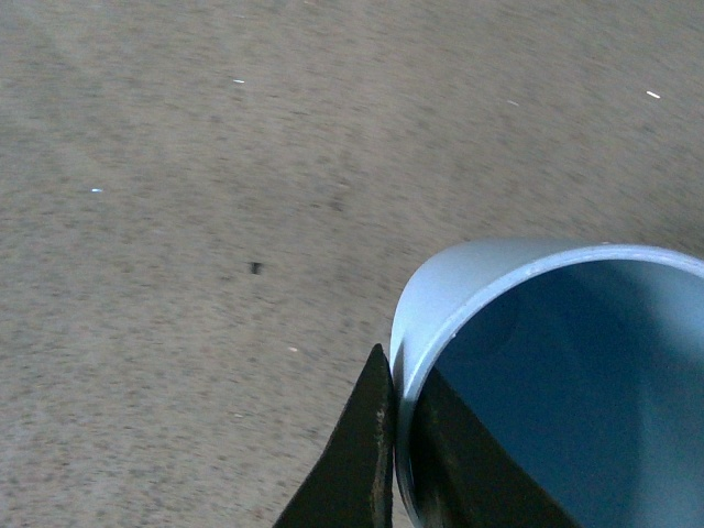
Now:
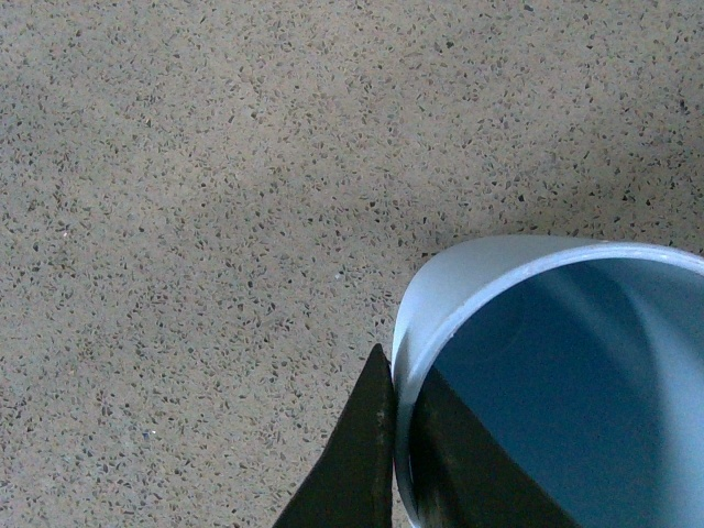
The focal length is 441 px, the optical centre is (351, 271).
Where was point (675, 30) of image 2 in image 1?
out of view
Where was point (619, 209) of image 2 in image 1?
out of view
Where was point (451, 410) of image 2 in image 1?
on the gripper
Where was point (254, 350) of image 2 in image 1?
hidden
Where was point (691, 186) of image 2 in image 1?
out of view
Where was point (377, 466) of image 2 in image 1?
on the gripper
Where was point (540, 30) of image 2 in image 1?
out of view
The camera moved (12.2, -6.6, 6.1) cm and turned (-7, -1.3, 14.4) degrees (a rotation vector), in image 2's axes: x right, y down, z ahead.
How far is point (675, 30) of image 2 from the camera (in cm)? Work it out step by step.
In image 1: out of view, so can't triangulate
Estimated depth ≈ 19.2 cm
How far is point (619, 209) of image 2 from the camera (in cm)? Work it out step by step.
In image 1: out of view, so can't triangulate
Estimated depth ≈ 18.8 cm
